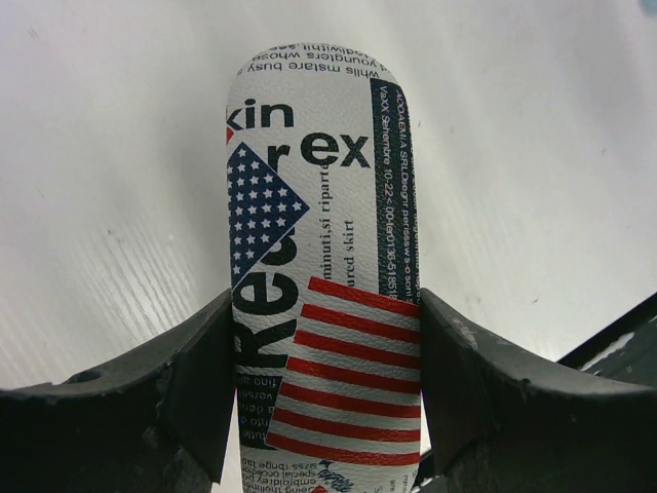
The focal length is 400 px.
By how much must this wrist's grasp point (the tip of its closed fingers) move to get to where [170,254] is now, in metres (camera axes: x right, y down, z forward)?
(-0.076, -0.015, 0.043)

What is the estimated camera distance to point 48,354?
0.594 feet

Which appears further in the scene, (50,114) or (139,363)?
(50,114)

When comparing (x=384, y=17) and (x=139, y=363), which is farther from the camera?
(x=384, y=17)

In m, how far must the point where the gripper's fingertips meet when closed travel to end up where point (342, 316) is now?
0.033

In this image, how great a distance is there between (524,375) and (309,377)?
2.43 inches

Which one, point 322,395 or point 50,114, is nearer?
point 322,395

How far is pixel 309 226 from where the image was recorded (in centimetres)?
11.4

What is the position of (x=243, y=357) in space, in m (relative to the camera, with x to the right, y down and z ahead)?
(-0.026, 0.033, 0.116)

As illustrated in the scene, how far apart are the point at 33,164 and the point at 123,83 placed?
0.176 feet

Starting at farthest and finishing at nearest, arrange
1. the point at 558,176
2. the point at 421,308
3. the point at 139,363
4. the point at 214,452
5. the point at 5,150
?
the point at 558,176, the point at 5,150, the point at 421,308, the point at 214,452, the point at 139,363

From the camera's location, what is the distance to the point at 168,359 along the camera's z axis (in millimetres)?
82

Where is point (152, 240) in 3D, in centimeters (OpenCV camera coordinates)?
(-8.6, -0.2, 18.9)

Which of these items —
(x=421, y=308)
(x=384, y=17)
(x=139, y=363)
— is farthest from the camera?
(x=384, y=17)

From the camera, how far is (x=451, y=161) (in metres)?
0.226

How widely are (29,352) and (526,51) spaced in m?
0.304

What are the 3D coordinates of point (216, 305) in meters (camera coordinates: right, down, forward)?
(-0.036, 0.018, 0.123)

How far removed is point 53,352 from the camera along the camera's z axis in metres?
0.182

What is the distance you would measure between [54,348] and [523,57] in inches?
11.48

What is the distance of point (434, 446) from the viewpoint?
11.7 cm

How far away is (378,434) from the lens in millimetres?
119

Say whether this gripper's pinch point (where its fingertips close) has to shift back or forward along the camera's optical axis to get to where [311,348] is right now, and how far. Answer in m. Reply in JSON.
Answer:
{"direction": "back", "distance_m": 0.034}

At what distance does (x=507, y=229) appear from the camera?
0.238 metres

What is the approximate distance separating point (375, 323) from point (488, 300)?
5.62 inches

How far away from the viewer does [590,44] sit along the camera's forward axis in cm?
24.5

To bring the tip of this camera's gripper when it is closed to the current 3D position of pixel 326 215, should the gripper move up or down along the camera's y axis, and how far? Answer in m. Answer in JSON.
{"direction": "up", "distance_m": 0.028}

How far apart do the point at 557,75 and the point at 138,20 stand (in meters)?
0.233
